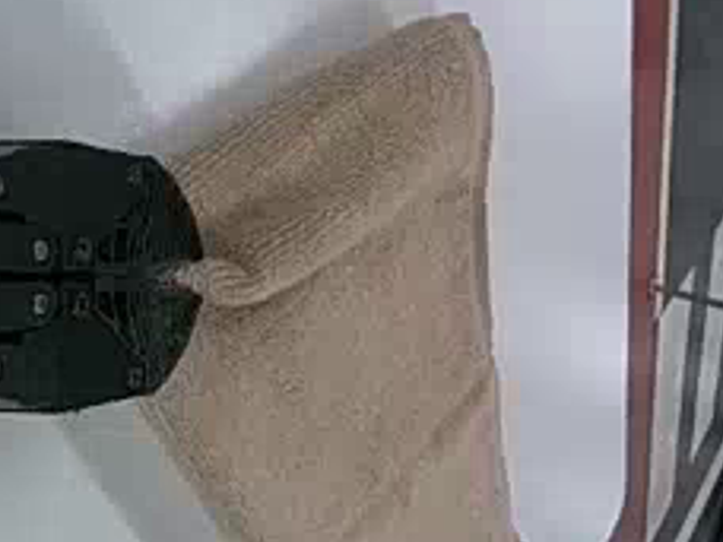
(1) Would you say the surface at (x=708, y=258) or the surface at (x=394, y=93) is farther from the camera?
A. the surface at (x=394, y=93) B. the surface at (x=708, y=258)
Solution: B
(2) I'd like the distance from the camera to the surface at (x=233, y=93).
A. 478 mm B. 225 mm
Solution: B
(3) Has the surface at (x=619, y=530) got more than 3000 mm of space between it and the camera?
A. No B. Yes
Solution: B
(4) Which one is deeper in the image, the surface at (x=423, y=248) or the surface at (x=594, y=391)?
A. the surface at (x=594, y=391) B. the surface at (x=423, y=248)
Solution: A
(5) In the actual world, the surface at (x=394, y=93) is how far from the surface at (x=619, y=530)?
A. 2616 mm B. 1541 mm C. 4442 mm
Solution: C
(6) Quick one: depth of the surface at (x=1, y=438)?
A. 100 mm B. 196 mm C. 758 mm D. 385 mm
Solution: B
